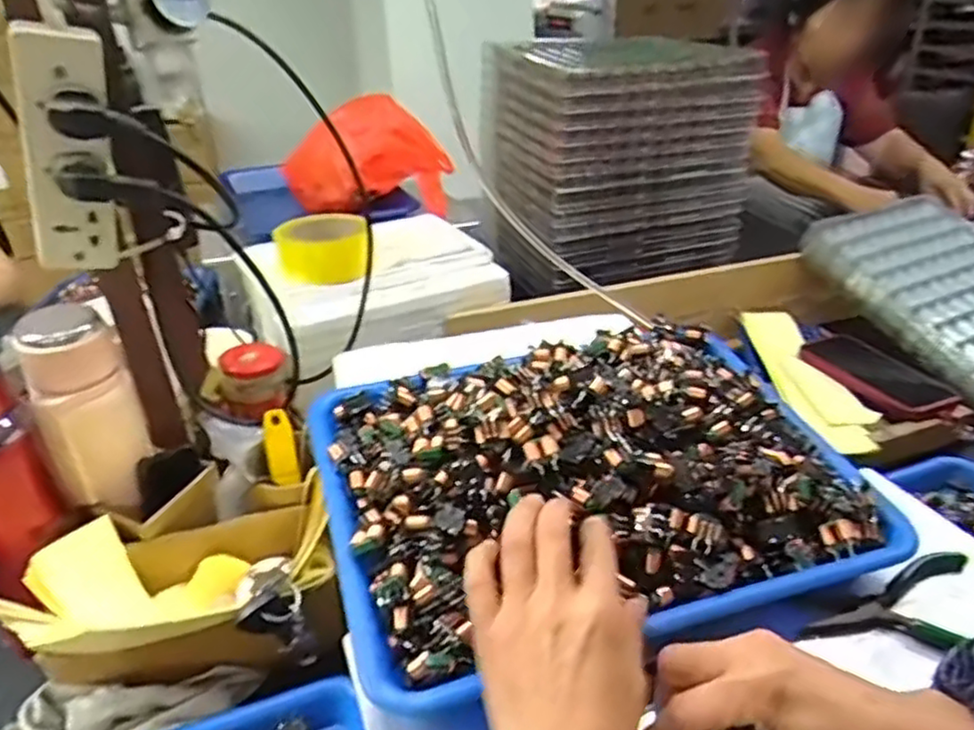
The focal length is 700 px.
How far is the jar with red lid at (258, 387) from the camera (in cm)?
73.8
